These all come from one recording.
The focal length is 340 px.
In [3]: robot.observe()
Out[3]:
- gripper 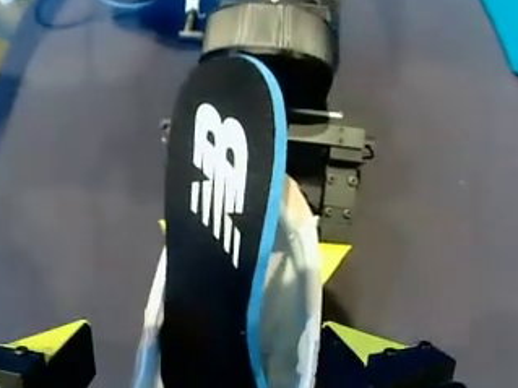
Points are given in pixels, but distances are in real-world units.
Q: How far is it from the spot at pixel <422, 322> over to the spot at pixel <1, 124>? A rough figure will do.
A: 19 inches
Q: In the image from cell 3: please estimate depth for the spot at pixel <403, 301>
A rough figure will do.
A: 9 inches
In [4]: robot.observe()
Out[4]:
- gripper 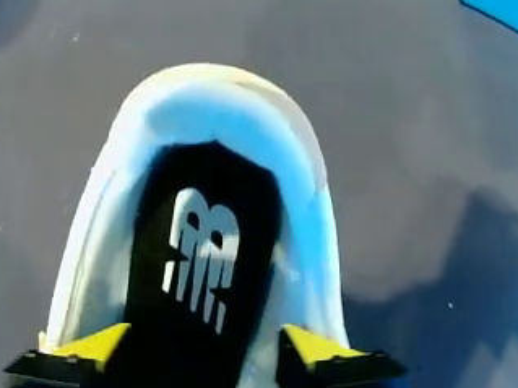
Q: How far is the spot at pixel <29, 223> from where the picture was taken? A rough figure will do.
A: 7 inches
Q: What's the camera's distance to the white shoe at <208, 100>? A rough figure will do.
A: 3 inches
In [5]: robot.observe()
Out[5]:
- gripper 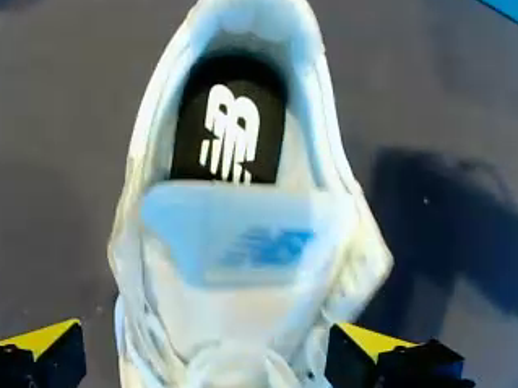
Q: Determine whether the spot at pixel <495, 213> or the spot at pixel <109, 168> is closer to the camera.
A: the spot at pixel <109, 168>
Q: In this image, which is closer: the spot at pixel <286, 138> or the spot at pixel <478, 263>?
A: the spot at pixel <286, 138>
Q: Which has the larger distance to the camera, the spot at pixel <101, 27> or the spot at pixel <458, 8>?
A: the spot at pixel <458, 8>
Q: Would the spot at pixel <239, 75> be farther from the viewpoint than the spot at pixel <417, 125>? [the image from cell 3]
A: no
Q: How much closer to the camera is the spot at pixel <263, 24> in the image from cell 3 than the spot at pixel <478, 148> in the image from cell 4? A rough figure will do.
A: 3 inches
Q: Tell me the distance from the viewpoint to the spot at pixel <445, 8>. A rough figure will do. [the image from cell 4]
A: 9 inches
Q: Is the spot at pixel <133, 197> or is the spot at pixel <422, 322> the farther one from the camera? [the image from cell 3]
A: the spot at pixel <133, 197>
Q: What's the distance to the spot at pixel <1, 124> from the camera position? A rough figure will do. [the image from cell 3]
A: 13 inches
